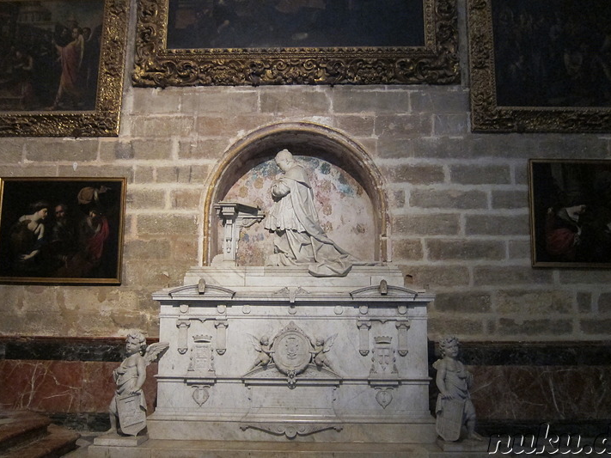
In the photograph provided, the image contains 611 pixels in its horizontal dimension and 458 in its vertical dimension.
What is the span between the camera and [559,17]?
6.30 meters

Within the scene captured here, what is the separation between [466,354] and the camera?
18.5 ft

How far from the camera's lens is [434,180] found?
6029 millimetres

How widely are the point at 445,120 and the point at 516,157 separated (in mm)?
873

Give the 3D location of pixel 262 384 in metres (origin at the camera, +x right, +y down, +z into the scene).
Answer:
(-0.38, 1.37, 4.79)

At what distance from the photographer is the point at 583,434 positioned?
18.1ft

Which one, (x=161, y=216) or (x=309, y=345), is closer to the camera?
(x=309, y=345)

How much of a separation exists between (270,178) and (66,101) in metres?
2.52

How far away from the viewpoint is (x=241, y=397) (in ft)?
15.7

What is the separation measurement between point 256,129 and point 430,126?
6.42 ft

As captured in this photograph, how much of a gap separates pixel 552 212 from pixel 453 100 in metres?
1.64

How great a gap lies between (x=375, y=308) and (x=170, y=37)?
13.1 feet

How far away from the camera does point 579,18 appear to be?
20.6ft

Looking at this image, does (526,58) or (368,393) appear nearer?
(368,393)

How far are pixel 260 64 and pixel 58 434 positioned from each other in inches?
174

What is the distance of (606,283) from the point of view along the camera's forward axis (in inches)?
230

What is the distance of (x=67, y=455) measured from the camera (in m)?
4.73

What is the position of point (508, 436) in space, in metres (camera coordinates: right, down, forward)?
(1.93, 1.98, 5.20)

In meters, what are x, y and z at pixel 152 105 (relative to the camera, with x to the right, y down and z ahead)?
(-1.76, -1.43, 6.24)

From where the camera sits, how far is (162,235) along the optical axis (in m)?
6.01

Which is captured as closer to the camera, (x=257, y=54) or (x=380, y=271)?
(x=380, y=271)
